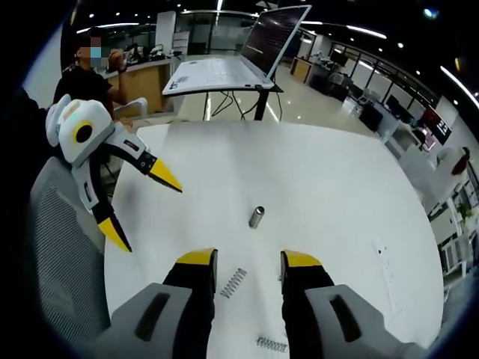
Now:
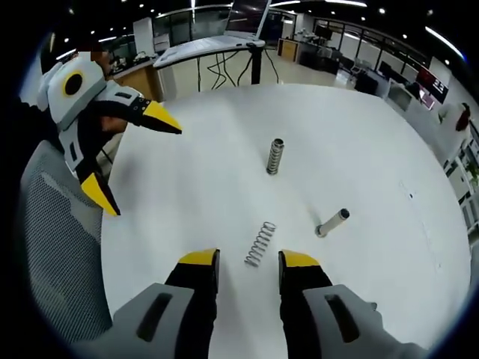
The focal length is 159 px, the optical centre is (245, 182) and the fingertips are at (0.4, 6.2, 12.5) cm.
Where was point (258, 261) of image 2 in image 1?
[230, 294]
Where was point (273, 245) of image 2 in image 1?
[243, 285]
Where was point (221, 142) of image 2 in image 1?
[215, 186]
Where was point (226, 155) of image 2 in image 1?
[218, 201]
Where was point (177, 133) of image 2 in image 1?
[178, 191]
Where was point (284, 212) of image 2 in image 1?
[256, 262]
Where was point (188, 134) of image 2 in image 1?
[187, 173]
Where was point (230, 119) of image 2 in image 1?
[227, 159]
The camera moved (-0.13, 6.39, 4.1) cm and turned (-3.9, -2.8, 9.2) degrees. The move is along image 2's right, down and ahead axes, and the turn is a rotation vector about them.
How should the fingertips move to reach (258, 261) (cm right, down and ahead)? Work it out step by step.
In image 1: (230, 294)
Lens distortion: too large to triangulate
Depth ≈ 15.8 cm
Right of the camera ≈ 1.4 cm
Down from the camera ≈ 8.6 cm
Offset = (right, down, depth) - fingertips = (1.4, 8.6, 15.8) - (0.4, 6.2, 12.5) = (1.0, 2.4, 3.3) cm
Would the fingertips close on that exact spot? no
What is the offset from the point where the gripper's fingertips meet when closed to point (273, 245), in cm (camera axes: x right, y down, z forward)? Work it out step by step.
In image 1: (243, 285)
Lens distortion: too large to triangulate
Depth ≈ 16.8 cm
Right of the camera ≈ 3.1 cm
Down from the camera ≈ 7.1 cm
Offset = (right, down, depth) - fingertips = (3.1, 7.1, 16.8) - (0.4, 6.2, 12.5) = (2.7, 0.9, 4.3) cm
Would the fingertips close on that exact spot? no
